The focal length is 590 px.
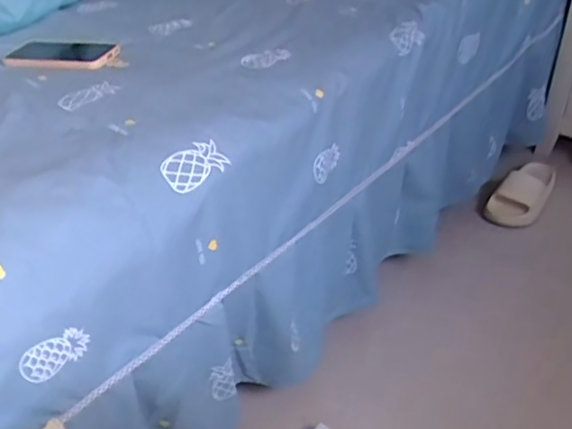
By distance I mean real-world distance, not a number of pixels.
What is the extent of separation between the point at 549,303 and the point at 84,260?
931mm

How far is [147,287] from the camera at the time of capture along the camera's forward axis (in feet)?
2.025

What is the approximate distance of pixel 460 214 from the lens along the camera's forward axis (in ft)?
4.137

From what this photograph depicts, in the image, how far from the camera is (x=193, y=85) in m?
0.759

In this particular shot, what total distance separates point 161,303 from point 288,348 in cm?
31.4

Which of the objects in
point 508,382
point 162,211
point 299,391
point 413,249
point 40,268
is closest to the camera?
point 40,268

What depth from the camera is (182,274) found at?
0.658 meters

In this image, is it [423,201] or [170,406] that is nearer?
[170,406]

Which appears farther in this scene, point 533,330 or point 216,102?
point 533,330

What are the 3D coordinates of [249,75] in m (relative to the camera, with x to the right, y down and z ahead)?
(-0.047, -0.181, 0.769)

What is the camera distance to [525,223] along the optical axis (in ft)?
4.245

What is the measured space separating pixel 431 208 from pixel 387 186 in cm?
20.6

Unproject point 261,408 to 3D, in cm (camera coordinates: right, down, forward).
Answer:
(-3.8, 30.4, 92.6)

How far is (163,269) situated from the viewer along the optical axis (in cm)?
62.6

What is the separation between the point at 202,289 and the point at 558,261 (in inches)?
33.16

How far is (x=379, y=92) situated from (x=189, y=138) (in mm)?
332

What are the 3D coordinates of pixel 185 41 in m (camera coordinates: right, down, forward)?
(-0.154, -0.264, 0.891)

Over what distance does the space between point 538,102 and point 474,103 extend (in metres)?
0.300

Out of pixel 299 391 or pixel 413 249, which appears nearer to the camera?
pixel 299 391

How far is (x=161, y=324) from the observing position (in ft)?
2.184

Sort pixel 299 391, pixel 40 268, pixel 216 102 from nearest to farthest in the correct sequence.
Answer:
pixel 40 268
pixel 216 102
pixel 299 391

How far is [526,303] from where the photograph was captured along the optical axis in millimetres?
1168

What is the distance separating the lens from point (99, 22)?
994 millimetres
